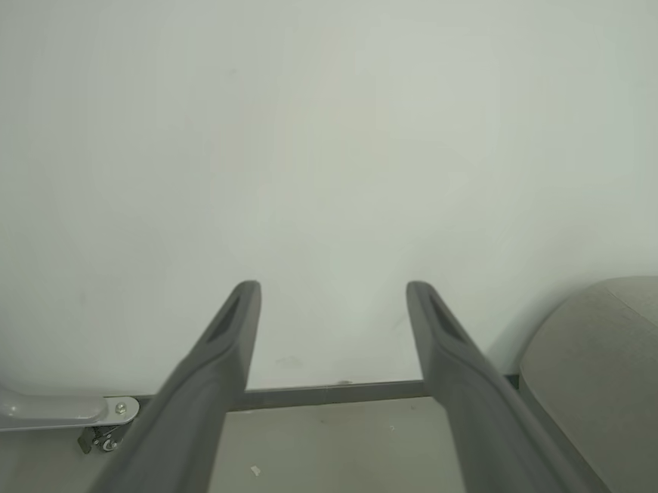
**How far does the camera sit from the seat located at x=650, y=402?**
Its depth is about 17.9 in.

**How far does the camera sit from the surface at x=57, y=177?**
Its depth is about 15.8 in.

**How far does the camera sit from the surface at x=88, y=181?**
Its depth is about 16.2 in.

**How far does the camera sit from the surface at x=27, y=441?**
Its depth is about 21.3 in.

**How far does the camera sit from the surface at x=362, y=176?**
Its depth is about 18.6 in.

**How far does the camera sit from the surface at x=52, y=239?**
Its depth is about 17.1 in.

